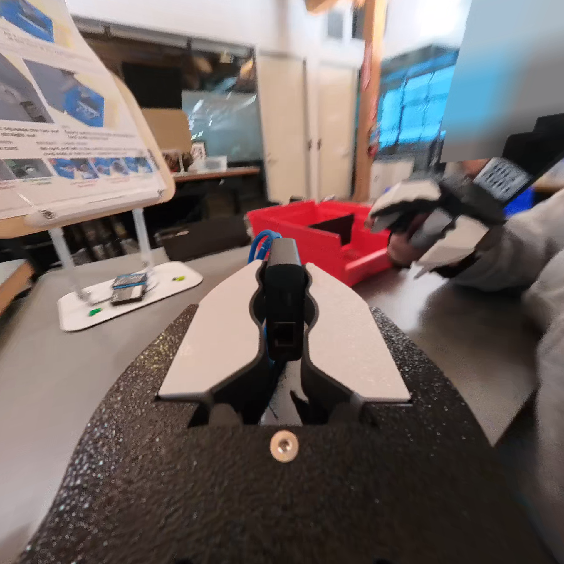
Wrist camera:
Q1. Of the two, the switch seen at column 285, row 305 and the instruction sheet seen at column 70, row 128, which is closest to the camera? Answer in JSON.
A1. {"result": "switch"}

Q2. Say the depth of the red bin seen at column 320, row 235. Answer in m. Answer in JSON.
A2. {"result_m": 0.37}

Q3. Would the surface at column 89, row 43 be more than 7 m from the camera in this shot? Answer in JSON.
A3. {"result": false}

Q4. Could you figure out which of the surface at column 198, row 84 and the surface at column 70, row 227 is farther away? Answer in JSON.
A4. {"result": "surface at column 198, row 84"}

